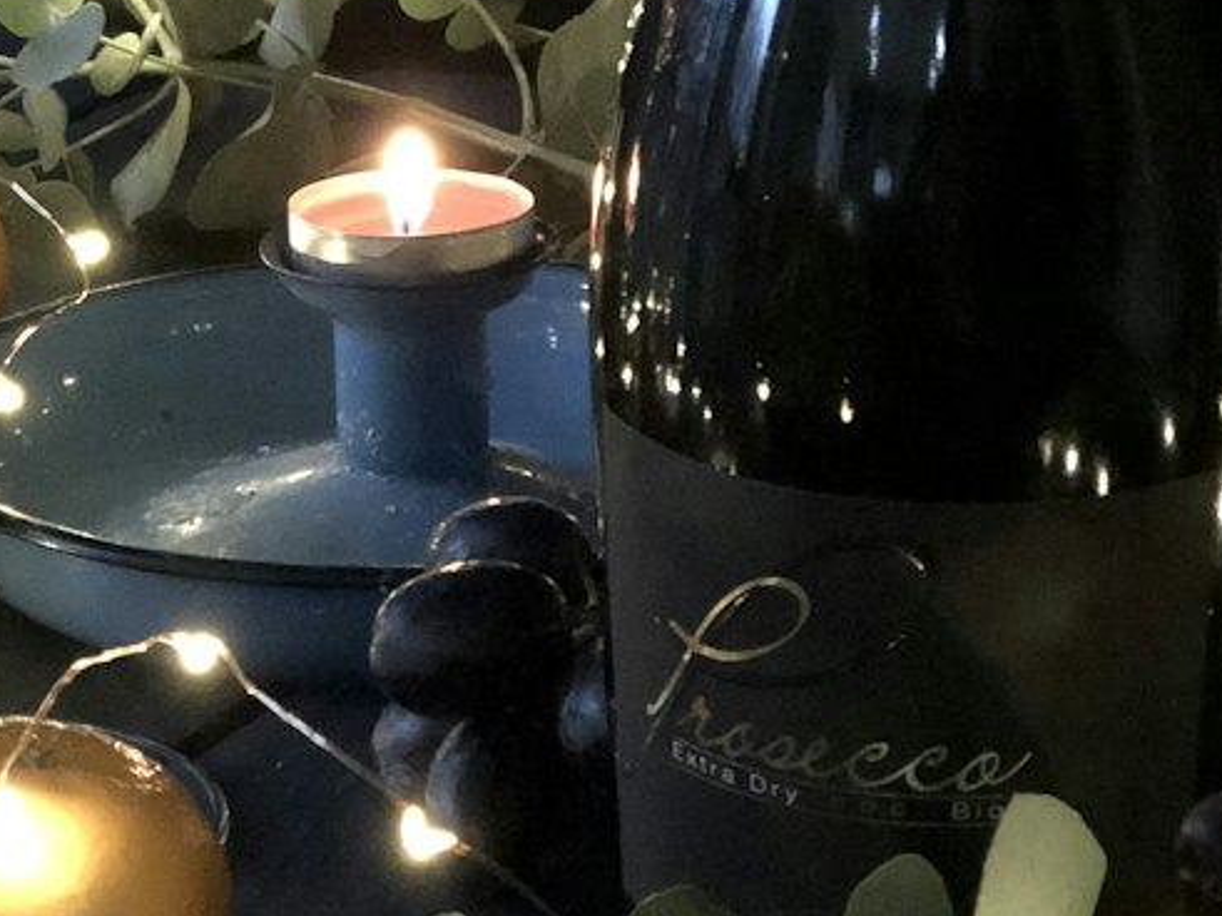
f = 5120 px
spatial distance the bunch of black grapes at <499, 678> to the orange fruit at <11, 889> (cm): 7.8
the lit tea light candle at <411, 220> span (cm): 3.6
